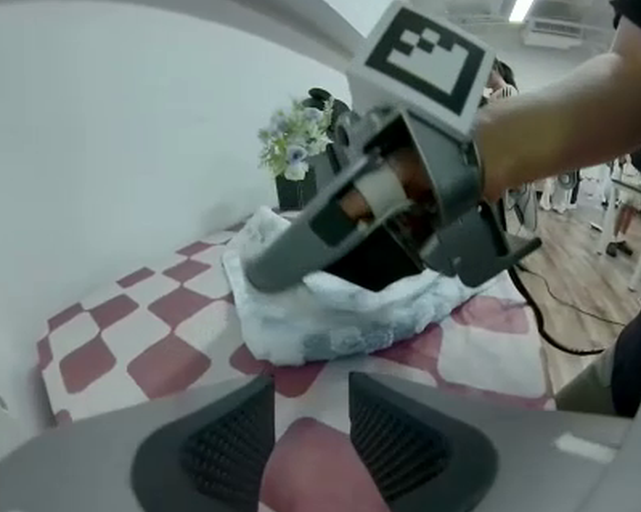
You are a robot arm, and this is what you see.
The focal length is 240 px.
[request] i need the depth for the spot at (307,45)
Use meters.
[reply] Maybe 0.857 m.
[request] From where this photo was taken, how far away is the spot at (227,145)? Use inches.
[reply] Roughly 24.4 in from the viewpoint.
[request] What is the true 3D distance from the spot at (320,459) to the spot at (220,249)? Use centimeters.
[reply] Roughly 41.8 cm.
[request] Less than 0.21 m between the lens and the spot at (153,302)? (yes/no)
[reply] No
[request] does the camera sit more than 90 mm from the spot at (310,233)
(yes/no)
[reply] Yes
